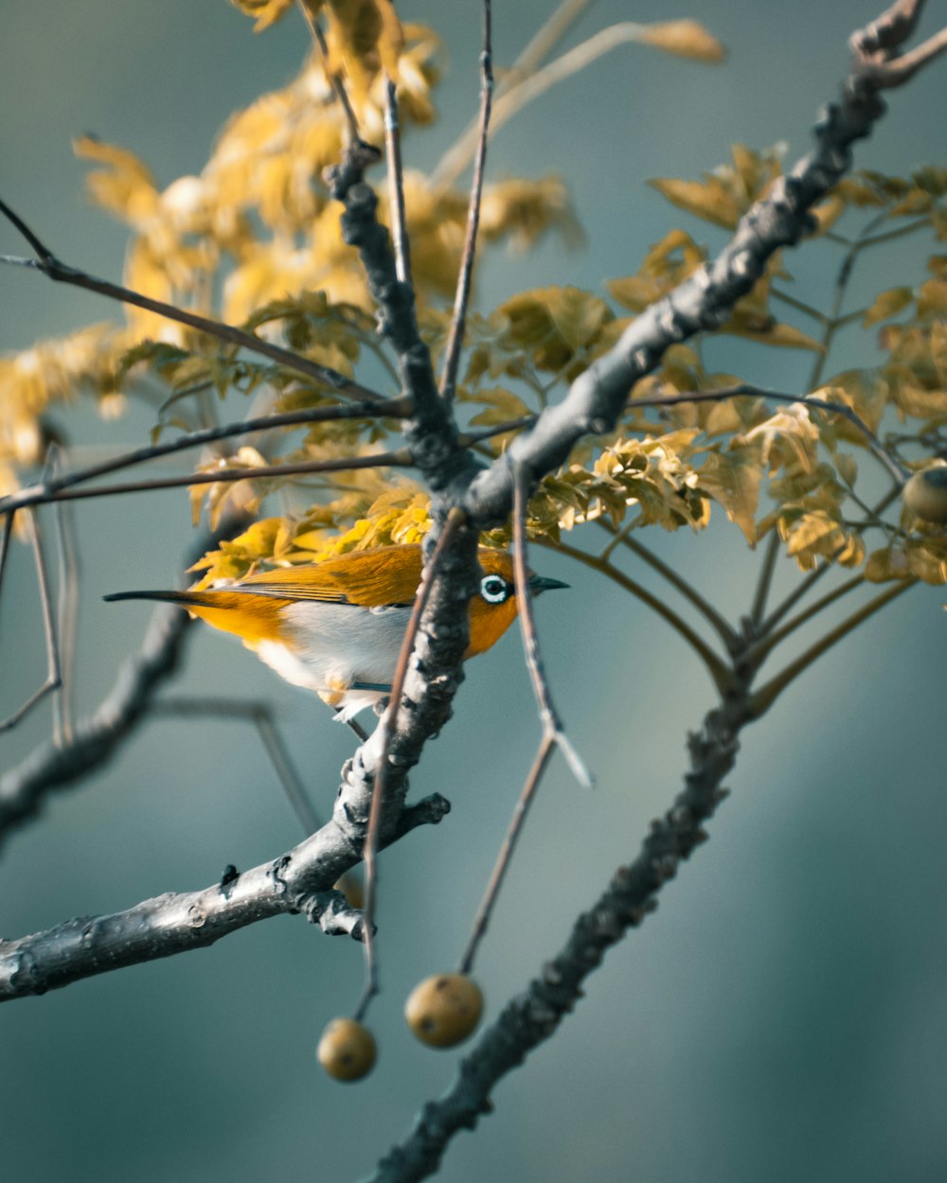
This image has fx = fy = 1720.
how big is the thin twig near (384, 750) lengthwise 0.105 m
gripper aperture needed for the round fruit near (444, 1009)? 0.014 m
Tell me the width of the tree branch near (687, 303) in the real world. 0.011 m
